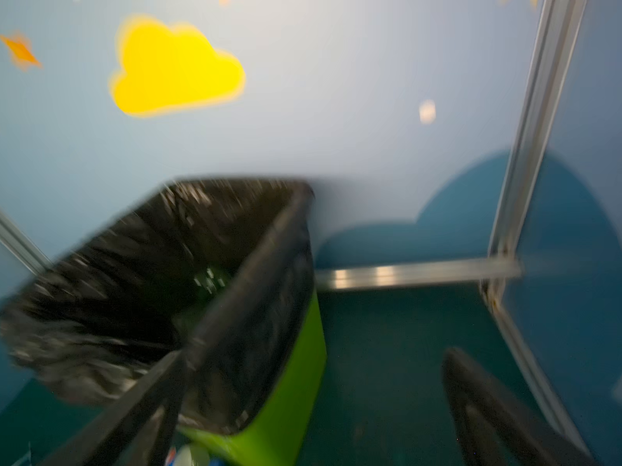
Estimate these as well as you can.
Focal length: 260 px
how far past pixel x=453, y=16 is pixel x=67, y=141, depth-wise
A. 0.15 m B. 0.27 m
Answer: A.
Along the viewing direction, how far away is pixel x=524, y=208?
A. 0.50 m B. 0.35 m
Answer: A.
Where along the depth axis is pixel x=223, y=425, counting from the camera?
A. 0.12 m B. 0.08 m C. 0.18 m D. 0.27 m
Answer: D.
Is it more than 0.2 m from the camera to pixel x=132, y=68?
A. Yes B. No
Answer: A.
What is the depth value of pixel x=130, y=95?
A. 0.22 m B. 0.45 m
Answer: B.
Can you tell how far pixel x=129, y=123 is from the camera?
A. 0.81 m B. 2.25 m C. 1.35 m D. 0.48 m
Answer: D.
